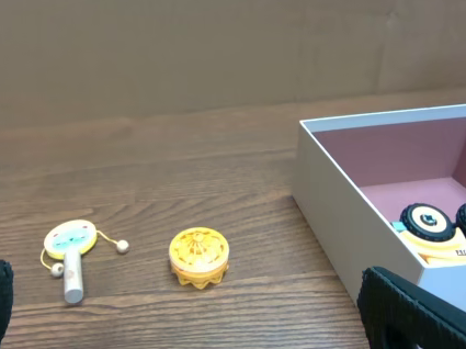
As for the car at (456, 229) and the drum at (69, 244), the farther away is the drum.
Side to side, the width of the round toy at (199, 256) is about 4.9 cm.
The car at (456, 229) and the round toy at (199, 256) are 18.9 cm apart.
